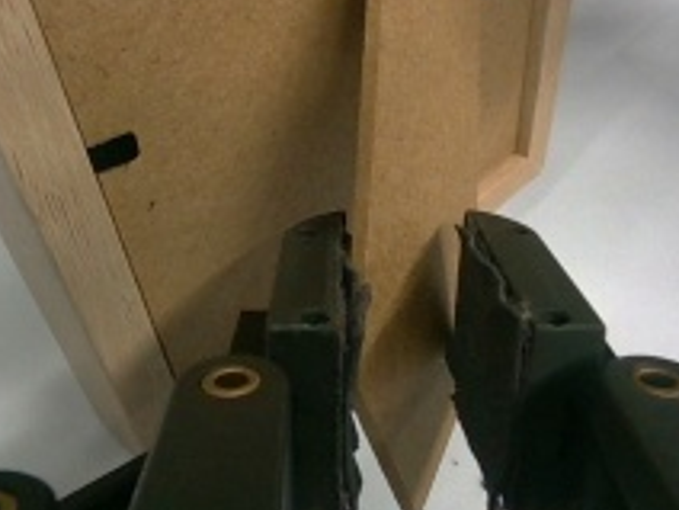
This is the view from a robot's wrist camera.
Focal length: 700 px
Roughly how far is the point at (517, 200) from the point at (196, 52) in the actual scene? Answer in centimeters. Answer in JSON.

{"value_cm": 12}

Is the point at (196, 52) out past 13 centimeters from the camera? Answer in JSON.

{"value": false}

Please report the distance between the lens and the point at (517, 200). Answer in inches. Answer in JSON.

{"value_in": 7}

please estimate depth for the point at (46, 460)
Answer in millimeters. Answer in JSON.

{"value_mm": 131}

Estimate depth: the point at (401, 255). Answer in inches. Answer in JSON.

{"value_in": 4}

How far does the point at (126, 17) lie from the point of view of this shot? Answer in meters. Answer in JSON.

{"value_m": 0.08}

